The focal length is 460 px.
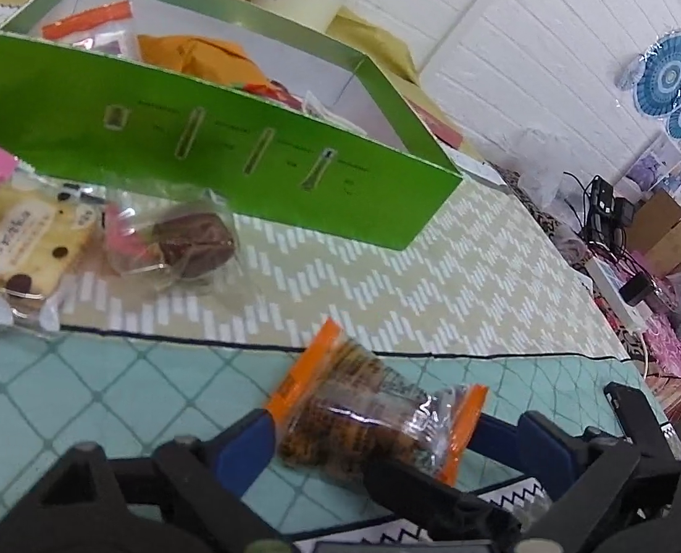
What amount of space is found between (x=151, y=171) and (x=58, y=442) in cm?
13.9

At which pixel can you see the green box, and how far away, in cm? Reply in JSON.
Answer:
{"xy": [207, 142], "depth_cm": 21.3}

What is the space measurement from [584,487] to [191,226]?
169 mm

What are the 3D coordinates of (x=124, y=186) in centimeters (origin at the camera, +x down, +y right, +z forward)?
(-4.0, -9.7, 18.6)

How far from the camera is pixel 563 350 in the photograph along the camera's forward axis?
347 millimetres

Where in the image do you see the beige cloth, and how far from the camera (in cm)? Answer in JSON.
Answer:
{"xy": [423, 291], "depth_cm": 29.8}

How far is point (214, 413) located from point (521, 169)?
1.028m

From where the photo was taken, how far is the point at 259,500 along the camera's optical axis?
146 mm

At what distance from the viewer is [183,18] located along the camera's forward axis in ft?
1.088

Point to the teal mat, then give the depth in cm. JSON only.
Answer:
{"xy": [52, 389], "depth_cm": 13.4}

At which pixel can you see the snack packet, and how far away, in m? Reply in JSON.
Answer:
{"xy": [373, 420], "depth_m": 0.159}

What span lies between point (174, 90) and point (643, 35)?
3.956 ft

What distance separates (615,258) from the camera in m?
1.076

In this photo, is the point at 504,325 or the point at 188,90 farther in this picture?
the point at 504,325

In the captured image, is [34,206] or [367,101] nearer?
[34,206]

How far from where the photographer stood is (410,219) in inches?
11.64

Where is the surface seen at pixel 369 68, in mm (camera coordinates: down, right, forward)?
(-195, 22, 400)

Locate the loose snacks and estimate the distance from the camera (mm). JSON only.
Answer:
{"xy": [188, 241], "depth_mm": 185}

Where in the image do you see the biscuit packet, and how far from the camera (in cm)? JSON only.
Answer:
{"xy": [15, 241], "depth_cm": 14.6}

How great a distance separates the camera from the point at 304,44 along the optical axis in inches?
15.09

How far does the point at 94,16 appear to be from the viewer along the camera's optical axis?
20.1 centimetres

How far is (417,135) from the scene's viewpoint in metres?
0.326

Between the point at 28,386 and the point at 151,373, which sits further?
the point at 151,373
